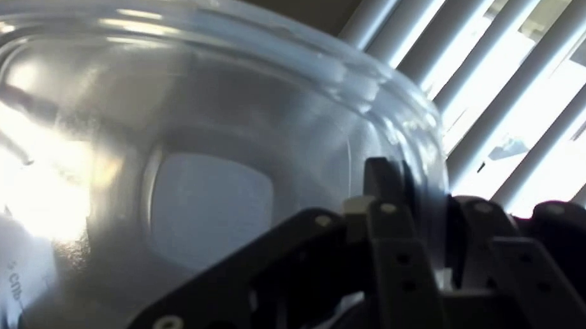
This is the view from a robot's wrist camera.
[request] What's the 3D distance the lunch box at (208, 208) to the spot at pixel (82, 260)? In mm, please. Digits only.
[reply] 64
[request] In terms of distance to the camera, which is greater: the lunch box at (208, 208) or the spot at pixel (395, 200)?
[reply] lunch box at (208, 208)
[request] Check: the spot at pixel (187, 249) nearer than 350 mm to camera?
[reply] yes
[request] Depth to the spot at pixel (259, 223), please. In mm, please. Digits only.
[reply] 221
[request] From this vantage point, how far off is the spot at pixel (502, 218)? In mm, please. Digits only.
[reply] 122
